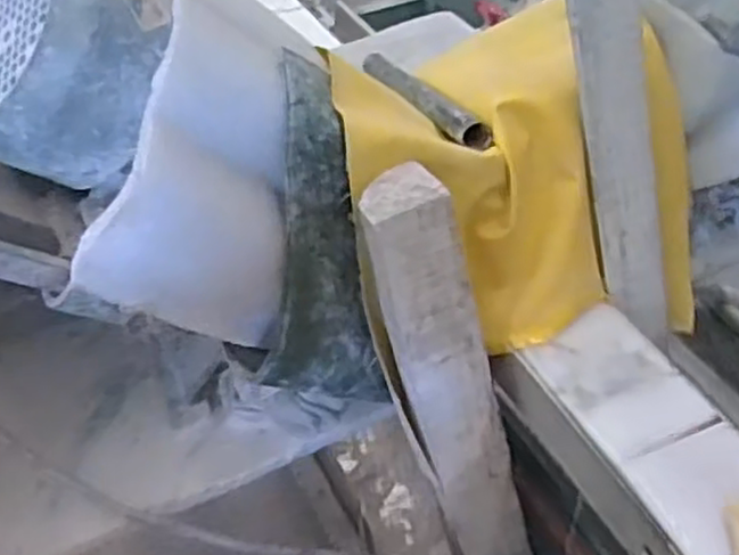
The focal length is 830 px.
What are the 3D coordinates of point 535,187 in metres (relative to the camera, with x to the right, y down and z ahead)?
(0.138, -0.075, 0.688)

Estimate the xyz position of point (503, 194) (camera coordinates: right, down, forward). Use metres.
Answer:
(0.111, -0.069, 0.686)

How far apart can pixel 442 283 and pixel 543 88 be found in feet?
0.616

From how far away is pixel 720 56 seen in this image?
0.686 meters

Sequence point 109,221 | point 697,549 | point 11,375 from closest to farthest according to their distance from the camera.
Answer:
point 109,221 → point 697,549 → point 11,375

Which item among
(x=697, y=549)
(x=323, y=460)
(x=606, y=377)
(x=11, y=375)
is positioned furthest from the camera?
(x=323, y=460)

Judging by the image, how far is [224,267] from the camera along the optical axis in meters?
0.551

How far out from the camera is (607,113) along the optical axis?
26.67 inches

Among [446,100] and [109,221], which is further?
[446,100]

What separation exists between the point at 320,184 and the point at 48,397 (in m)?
0.417

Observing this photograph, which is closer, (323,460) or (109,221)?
(109,221)

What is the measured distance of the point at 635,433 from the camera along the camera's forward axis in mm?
669

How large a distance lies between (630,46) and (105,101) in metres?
0.405

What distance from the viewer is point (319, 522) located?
4.368ft

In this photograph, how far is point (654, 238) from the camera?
0.760 m

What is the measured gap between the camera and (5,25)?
1.779 ft

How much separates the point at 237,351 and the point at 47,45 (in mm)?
258

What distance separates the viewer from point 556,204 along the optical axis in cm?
69.2

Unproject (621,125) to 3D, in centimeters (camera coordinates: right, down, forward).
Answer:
(20.8, -12.6, 68.8)

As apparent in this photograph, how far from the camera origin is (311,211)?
0.616m

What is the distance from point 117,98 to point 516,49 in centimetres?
38.8

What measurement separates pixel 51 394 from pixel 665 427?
587 millimetres

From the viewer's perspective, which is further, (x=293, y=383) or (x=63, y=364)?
(x=63, y=364)
